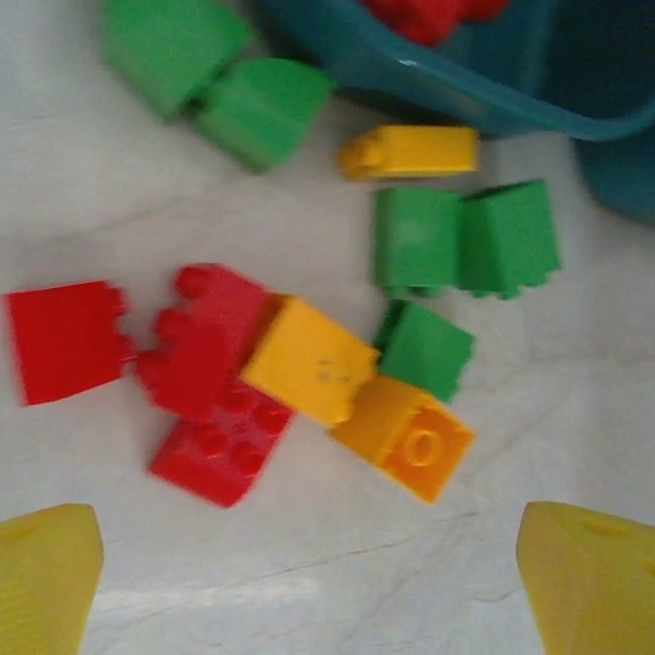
- How far does the red tub near (531, 82) lie from the point of view of this shot?
[1] 89.1 cm
[2] 12.2 cm
[3] 45.9 cm
[4] 23.6 cm
- 4
- Looking at the image, is the red tub near (531, 82) situated on the gripper's left or right?
[1] right
[2] left
- 1
- How big a vertical shift, in the gripper frame, aims the gripper at the red tub near (531, 82)?
[1] 6.7 cm down
[2] 6.7 cm up
- 2
